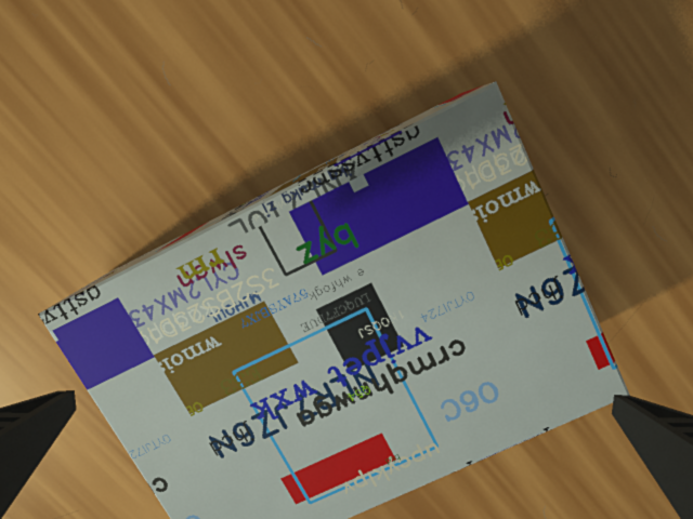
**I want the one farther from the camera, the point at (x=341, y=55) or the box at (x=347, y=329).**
point at (x=341, y=55)

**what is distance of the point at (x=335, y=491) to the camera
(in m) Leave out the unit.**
0.167

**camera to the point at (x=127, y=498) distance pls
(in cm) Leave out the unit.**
22.0

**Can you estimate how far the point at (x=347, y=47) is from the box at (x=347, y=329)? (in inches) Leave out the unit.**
3.6

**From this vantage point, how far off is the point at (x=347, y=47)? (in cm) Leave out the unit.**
18.4

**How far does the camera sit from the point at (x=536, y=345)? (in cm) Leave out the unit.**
15.7

